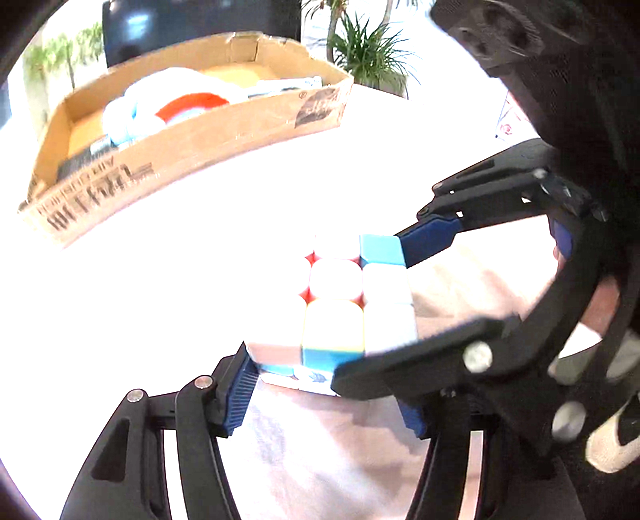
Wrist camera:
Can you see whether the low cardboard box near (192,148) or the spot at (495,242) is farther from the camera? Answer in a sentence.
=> Of the low cardboard box near (192,148) and the spot at (495,242), the one with the larger depth is the low cardboard box near (192,148).
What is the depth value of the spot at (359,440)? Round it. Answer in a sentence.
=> The spot at (359,440) is at a depth of 8 cm.
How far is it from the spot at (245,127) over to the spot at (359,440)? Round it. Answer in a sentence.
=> The vector from the spot at (245,127) to the spot at (359,440) has a length of 25 cm.
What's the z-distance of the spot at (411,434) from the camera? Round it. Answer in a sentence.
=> The z-distance from the camera to the spot at (411,434) is 8 cm.
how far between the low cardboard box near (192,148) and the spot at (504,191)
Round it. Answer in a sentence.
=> As the crow flies, the low cardboard box near (192,148) to the spot at (504,191) is 23 cm.
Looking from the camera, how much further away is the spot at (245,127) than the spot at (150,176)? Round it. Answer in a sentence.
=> The camera's distance to the spot at (245,127) is greater than its distance to the spot at (150,176) by 3 cm.
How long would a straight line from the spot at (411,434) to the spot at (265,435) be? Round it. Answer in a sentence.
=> The Euclidean distance from the spot at (411,434) to the spot at (265,435) measures 6 cm.
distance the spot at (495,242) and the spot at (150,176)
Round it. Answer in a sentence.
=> Between the spot at (495,242) and the spot at (150,176), the distance is 30 cm.
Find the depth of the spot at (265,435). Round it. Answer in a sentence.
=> The distance from the camera to the spot at (265,435) is 8 cm.
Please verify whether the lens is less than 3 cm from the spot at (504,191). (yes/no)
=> no
